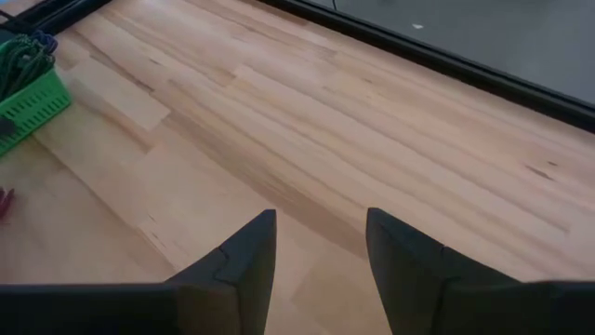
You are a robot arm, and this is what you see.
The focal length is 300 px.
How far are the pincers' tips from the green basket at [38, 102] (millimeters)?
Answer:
443 millimeters
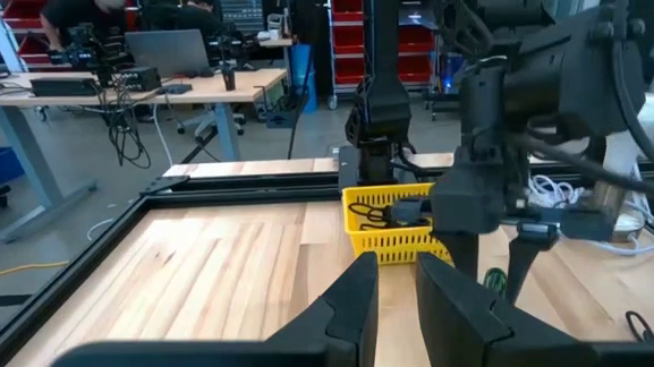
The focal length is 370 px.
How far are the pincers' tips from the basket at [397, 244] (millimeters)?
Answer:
314 millimeters
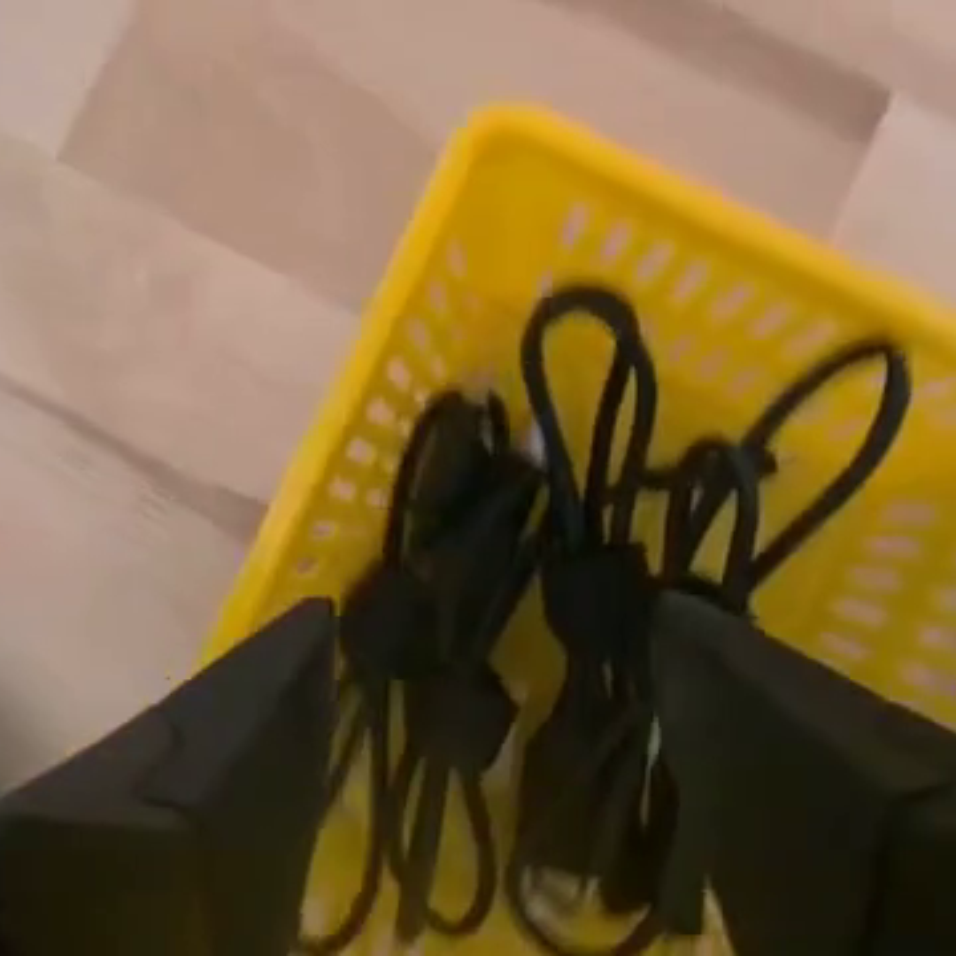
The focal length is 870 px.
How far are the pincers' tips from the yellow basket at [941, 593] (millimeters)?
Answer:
92 millimeters
